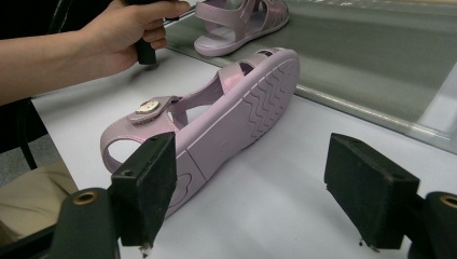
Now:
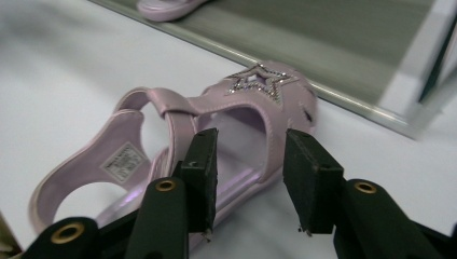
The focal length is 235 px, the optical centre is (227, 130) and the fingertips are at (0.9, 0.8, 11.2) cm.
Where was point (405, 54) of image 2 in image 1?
[446, 79]
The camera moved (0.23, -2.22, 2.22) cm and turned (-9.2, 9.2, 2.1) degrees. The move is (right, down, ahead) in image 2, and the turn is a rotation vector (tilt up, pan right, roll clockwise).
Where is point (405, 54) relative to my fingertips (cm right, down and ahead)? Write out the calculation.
Same point in image 1: (446, 79)
Lens distortion: small
With the camera's turn undone = (446, 79) rotated by (9.2, -9.2, -2.1) degrees = (390, 40)
Disparity in x = 390 - 405 = -15 px
Pixels from centre = 390 - 227 = 163 px
Depth = (focal length × move right - pixels from centre × move ahead) / disparity = (235 × 0.23 - 163 × 2.22) / (-15) = (54.05 - 361.86) / (-15) = -307.81 / (-15) = 20.5 cm
Right of the camera ≈ 15.7 cm
Down from the camera ≈ -6.7 cm
From the fingertips = (right, down, depth) - fingertips = (15.7, -6.7, 20.5) - (0.9, 0.8, 11.2) = (14.8, -7.5, 9.3) cm
Between the fingers? no
